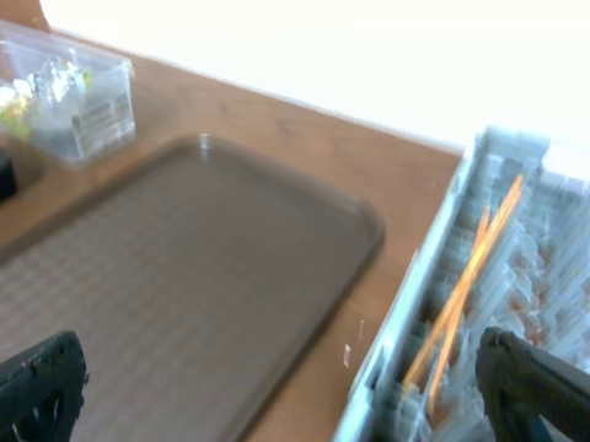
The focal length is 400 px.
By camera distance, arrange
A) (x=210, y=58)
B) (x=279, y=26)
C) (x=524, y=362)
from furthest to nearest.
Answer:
(x=210, y=58), (x=279, y=26), (x=524, y=362)

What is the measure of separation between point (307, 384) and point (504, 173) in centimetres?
32.6

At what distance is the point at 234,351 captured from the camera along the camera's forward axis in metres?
0.32

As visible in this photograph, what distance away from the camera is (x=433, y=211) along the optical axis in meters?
0.47

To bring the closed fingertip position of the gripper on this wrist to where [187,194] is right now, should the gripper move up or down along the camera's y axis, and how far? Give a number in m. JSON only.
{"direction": "up", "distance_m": 0.066}

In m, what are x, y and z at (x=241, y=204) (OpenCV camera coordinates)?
(-0.062, -0.019, 0.458)

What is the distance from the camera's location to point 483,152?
452 mm

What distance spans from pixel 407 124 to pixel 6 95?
0.54 meters

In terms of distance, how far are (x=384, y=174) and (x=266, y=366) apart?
0.30 m

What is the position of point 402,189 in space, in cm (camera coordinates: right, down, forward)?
(13.1, -3.9, 49.8)

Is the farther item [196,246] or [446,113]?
[446,113]

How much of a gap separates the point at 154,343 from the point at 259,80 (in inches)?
20.16

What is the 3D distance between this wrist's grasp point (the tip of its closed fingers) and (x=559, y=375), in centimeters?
5.7

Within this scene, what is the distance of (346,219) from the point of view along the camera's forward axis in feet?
1.48

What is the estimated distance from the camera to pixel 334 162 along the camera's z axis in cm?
53.2

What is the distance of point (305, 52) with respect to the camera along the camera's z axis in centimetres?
62.2

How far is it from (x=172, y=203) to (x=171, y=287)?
0.403 ft

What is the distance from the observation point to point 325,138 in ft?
1.89

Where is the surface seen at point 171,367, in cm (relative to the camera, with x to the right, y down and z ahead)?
(-9.8, 11.6, 30.9)

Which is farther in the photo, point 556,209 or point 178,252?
point 556,209

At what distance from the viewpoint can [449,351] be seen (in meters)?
0.32

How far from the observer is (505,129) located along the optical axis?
434 mm

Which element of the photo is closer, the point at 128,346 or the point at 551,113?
the point at 128,346

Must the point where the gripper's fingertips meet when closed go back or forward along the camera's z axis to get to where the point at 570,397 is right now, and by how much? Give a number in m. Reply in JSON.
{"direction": "back", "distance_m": 0.029}

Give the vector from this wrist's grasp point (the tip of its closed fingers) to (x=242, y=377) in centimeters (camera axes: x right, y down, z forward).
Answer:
(-3.5, 8.7, 21.3)

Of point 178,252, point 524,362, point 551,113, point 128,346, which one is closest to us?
point 524,362

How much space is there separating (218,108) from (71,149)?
0.754ft
